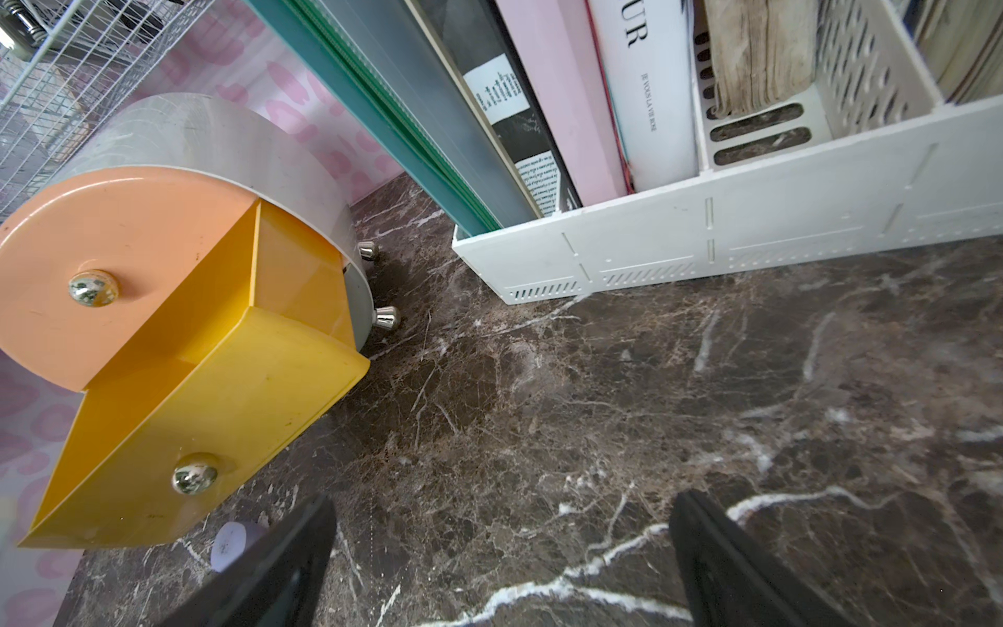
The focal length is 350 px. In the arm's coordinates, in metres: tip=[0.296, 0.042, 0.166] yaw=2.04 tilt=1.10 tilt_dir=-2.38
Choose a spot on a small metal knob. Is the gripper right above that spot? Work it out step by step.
Small metal knob: pixel (92, 286)
Going straight down, the gripper lands at: (627, 536)
Error right in the image ≈ -0.265 m
Error up in the image ≈ 0.124 m
Image right, in the arm's axes = (cos(yaw), sin(yaw)) = (cos(2.04), sin(2.04)) = (-0.452, 0.892)
Image up, in the arm's axes = (-sin(yaw), cos(yaw)) = (-0.892, -0.452)
Move = error right · image right + error up · image up = -0.265 · (-0.452, 0.892) + 0.124 · (-0.892, -0.452) = (0.009, -0.292) m
Goal = tip + move = (0.296, 0.042) + (0.009, -0.292) = (0.305, -0.250) m
Distance to move = √(0.009² + (-0.292)²) = 0.292 m
Lined up (within 0.02 m)? 0.292 ≥ 0.02, so no
